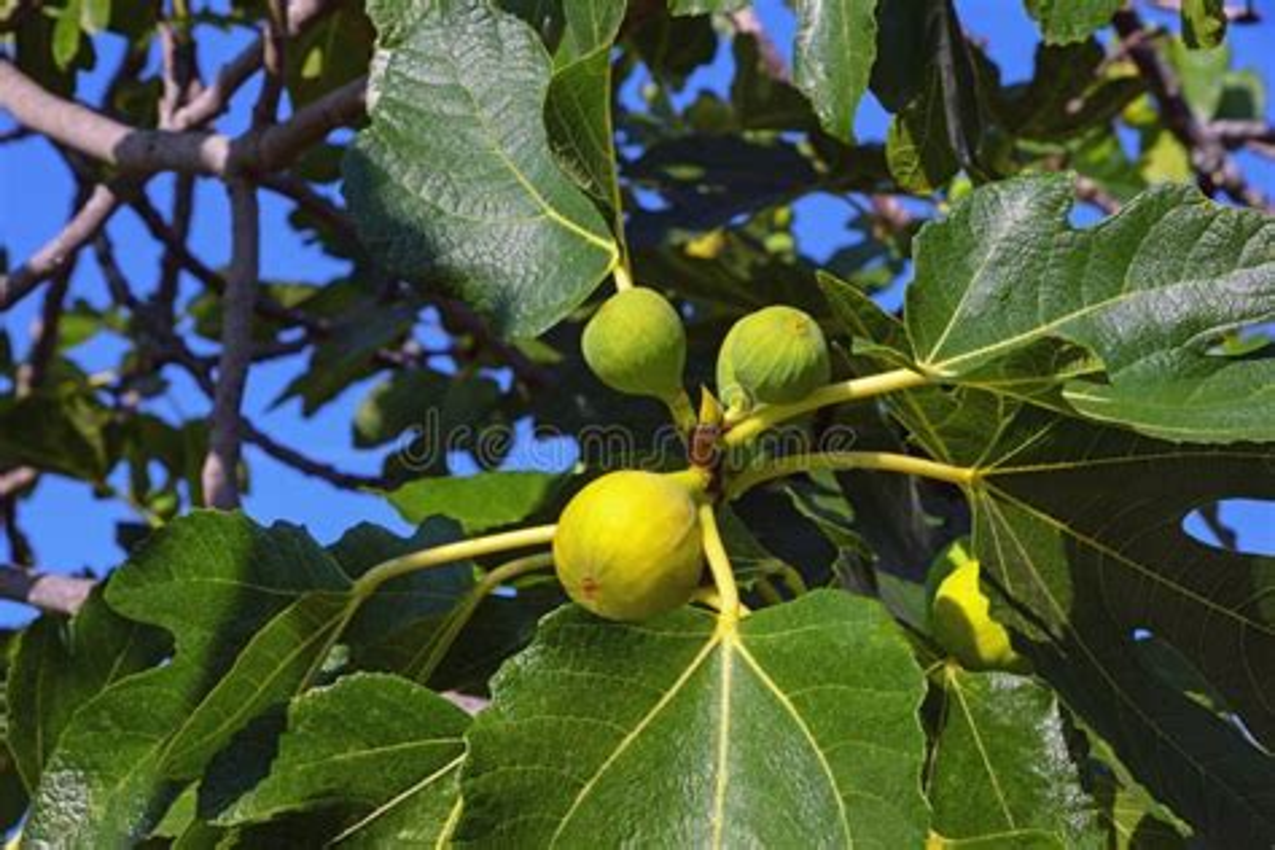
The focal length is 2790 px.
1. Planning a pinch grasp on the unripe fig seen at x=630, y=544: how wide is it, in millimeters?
43
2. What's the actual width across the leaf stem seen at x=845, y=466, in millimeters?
5
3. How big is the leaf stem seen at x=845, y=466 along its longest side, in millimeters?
76
